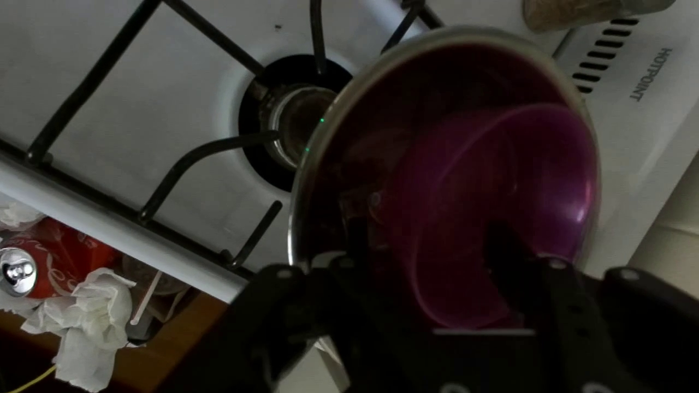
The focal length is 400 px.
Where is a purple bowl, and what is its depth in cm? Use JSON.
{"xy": [480, 185], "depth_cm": 22.3}
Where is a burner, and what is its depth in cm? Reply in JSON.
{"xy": [301, 123], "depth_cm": 27.6}
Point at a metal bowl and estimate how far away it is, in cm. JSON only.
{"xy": [475, 34], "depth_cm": 17.0}
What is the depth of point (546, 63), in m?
0.19
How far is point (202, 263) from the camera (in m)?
0.26
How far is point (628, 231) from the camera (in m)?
0.26
